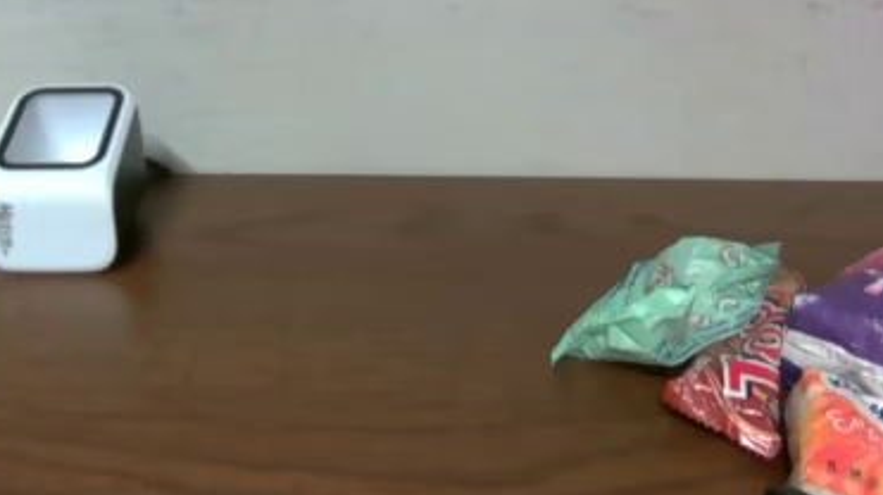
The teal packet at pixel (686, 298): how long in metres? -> 0.11
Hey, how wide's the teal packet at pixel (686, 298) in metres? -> 0.05
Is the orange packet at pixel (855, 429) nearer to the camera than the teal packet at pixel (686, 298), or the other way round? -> orange packet
